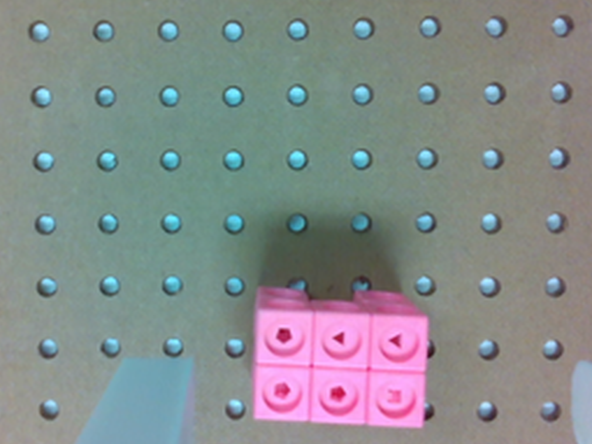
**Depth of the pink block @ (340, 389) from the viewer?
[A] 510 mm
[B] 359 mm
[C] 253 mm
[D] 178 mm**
[C] 253 mm

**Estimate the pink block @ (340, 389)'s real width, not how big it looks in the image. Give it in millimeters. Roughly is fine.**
18 mm.

